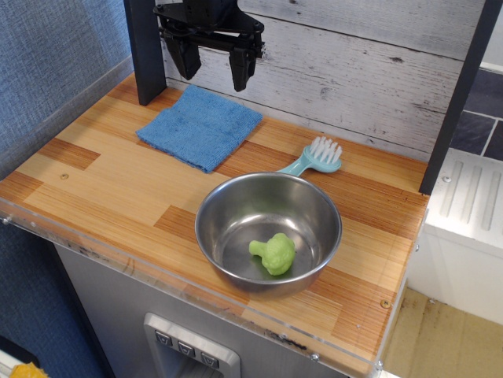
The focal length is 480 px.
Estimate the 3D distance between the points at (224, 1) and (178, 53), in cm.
6.7
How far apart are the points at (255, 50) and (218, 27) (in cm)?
3.6
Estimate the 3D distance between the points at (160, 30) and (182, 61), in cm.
3.3
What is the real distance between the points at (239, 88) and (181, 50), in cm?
6.3
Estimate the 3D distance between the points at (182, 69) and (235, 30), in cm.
8.3
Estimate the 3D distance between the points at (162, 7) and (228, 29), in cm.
7.3
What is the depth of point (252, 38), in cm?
39.9
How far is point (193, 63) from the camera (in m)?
0.464
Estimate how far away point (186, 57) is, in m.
0.449
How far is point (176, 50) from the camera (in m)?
0.436
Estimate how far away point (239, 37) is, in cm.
40.5
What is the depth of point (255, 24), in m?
0.395
